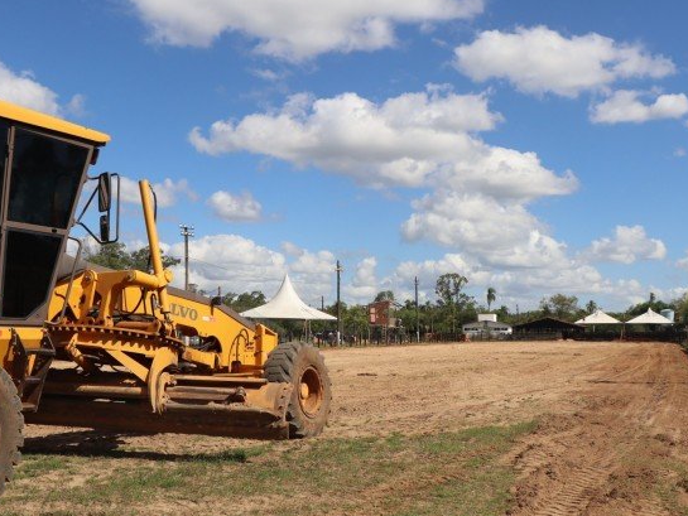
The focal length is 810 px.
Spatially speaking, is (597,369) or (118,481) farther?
(597,369)

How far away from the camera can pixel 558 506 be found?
7.12 m

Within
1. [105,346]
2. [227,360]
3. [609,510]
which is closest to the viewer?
[609,510]

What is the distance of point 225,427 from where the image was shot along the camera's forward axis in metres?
8.83

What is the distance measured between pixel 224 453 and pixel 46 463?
1.97 meters

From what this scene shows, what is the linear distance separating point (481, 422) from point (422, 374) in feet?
46.6

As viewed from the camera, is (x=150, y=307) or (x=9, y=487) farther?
(x=150, y=307)

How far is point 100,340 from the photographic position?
28.2 feet

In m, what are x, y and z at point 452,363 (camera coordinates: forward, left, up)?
(34.16, -4.64, -4.53)

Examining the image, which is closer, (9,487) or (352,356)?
(9,487)

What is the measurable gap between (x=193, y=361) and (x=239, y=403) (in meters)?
1.55

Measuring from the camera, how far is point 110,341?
8.73 m

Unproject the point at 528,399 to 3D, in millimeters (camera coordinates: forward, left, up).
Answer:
(17324, -4010, -3078)

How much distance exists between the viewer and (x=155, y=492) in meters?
7.30

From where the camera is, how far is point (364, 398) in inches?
700

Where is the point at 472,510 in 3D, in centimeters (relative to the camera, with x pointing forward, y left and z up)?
(685, -111, -217)

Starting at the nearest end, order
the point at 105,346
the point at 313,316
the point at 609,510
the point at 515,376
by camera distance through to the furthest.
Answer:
1. the point at 609,510
2. the point at 105,346
3. the point at 515,376
4. the point at 313,316

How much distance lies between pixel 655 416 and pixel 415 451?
650 cm

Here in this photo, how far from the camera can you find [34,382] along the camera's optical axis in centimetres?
764

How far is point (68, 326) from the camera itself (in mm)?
8343

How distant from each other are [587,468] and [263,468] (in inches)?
143

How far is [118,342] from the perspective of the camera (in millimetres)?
8821

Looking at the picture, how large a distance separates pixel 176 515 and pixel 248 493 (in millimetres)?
981
